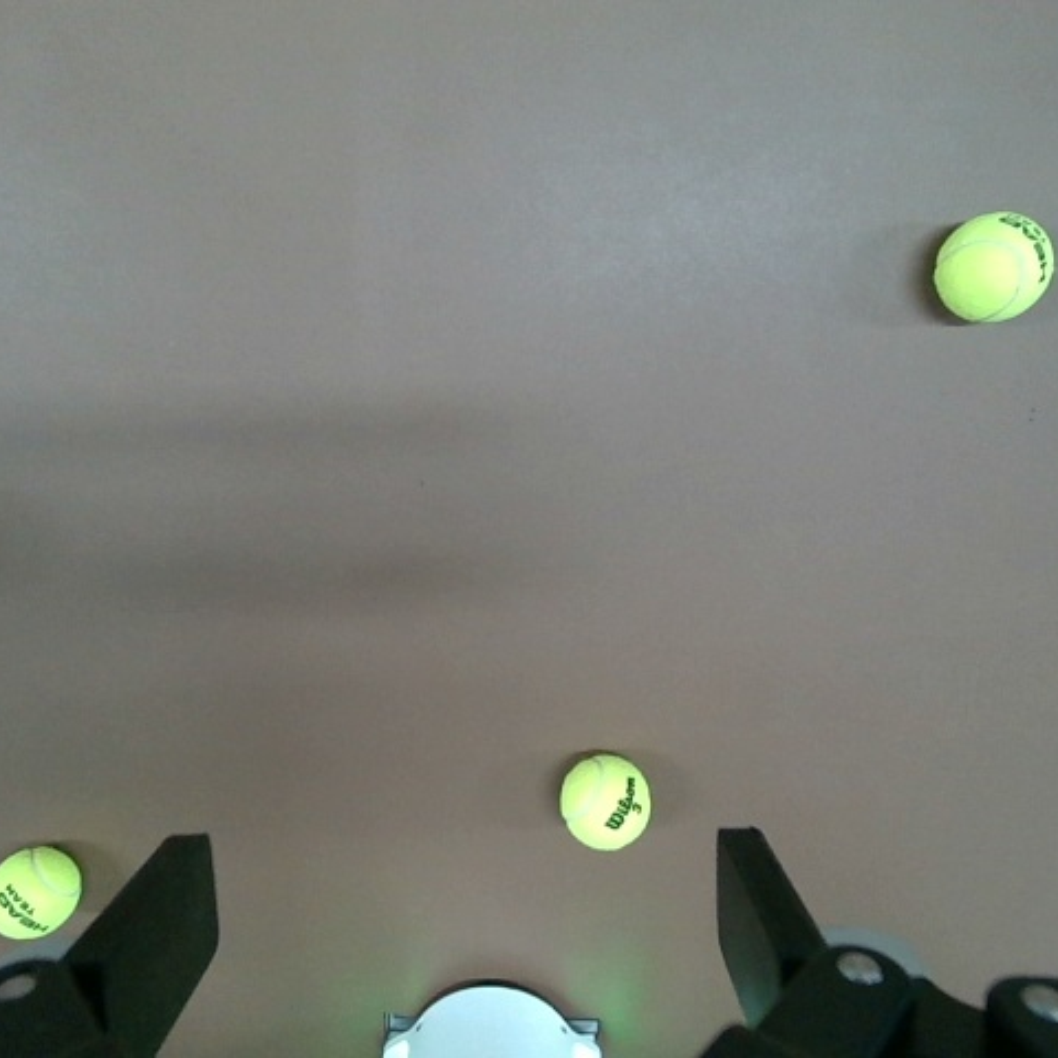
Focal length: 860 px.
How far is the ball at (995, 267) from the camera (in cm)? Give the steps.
Actual span ≈ 6.5 cm
Opposite edges: (995, 212), (995, 320)
Span in pixels = 320 - 212 = 108 px
Depth = focal length × actual span / span in pixels = 860 × 6.5 / 108 = 51.8 cm
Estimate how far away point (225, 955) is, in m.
0.733
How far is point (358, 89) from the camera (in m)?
0.548
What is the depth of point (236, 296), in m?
0.585
